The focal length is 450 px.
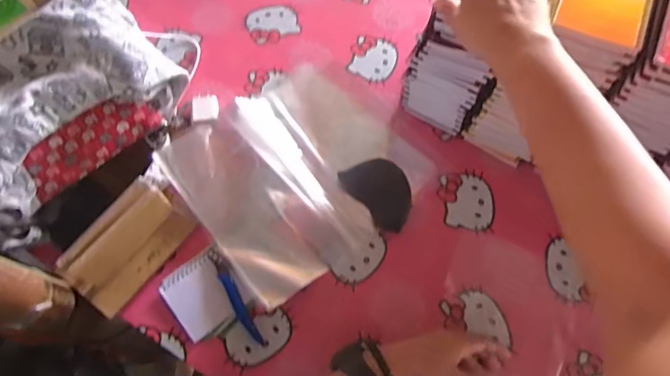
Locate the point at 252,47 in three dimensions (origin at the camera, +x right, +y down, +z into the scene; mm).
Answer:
(-127, -216, 699)

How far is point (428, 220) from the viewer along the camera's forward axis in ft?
1.940

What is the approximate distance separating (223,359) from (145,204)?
0.201 m

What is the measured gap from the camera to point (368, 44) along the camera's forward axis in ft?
2.307

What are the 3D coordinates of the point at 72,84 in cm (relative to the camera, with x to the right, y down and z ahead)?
(-32.7, -12.9, 56.6)

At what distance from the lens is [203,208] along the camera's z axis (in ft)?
1.916

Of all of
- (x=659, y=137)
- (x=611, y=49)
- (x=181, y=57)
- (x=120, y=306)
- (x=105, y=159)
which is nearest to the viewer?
(x=611, y=49)

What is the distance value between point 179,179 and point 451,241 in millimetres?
359

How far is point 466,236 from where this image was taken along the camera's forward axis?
1.929 feet

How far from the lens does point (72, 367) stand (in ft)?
4.069

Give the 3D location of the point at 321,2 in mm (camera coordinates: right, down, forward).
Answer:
(-22, -299, 731)

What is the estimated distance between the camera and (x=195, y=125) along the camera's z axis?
24.11 inches

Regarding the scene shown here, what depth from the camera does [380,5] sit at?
2.402ft

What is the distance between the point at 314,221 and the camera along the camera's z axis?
0.592 metres

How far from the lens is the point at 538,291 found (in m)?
0.553

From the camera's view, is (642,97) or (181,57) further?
(181,57)

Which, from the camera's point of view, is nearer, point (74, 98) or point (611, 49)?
point (611, 49)

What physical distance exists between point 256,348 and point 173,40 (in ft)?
1.563

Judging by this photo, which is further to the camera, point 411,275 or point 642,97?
point 411,275

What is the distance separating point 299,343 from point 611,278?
36.0 centimetres

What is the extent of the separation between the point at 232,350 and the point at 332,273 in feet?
0.487

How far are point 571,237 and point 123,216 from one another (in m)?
0.443

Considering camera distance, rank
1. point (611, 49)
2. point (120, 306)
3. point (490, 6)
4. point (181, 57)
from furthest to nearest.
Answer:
point (181, 57), point (120, 306), point (611, 49), point (490, 6)
